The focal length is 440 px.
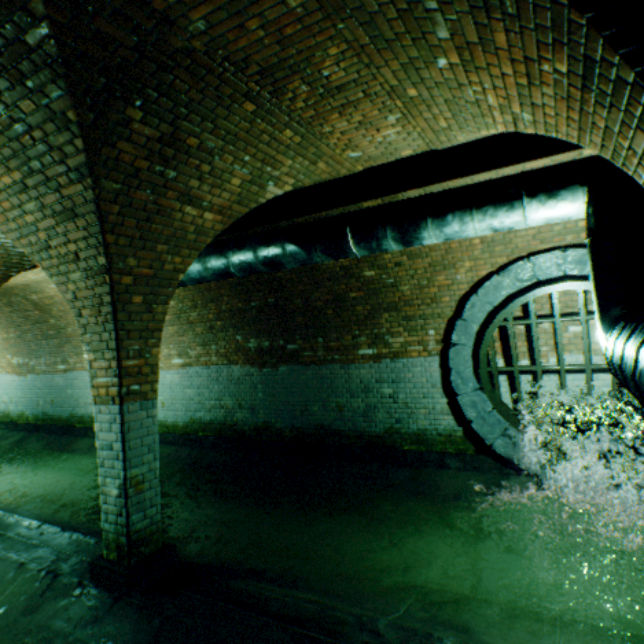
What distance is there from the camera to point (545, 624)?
160 inches

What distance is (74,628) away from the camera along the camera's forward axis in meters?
3.88

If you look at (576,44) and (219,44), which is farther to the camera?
(219,44)

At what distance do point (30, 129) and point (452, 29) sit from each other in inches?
120

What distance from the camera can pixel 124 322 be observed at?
4.25m

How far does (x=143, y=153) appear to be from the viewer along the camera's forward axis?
3570mm

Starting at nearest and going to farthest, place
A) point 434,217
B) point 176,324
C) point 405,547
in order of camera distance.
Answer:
1. point 434,217
2. point 405,547
3. point 176,324

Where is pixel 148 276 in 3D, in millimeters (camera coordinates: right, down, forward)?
(-1786, -469, 4394)

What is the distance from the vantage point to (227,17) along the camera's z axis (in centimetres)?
271

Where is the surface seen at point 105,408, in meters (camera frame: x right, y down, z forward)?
(-2.23, 0.88, 4.36)

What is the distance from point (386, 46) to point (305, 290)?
5.75 metres

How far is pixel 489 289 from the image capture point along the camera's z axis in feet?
23.0

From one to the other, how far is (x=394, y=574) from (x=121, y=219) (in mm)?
4899

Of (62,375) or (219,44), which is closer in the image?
(219,44)

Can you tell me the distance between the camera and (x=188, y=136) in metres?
3.71

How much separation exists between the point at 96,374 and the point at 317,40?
12.0 ft

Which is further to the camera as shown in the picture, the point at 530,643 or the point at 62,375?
the point at 62,375

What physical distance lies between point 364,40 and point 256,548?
5710 mm

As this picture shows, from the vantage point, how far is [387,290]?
26.2 feet

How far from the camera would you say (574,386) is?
689 cm

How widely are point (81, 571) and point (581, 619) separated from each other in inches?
198

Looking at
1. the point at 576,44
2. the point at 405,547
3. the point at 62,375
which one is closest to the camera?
the point at 576,44

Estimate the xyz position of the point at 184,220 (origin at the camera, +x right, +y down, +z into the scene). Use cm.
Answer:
(-143, -105, 443)
